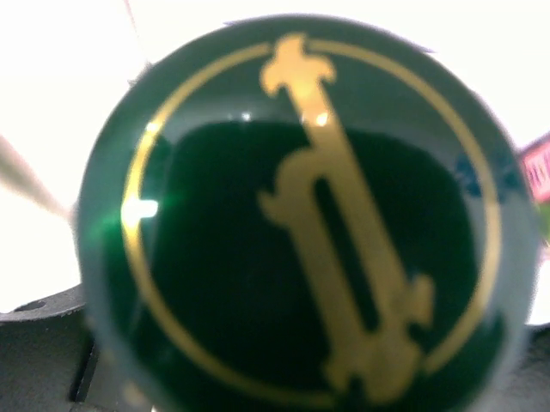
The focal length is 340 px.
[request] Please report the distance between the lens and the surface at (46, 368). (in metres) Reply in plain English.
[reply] 0.030 m, roughly.
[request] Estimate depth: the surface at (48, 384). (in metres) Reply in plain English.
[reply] Roughly 0.029 m.
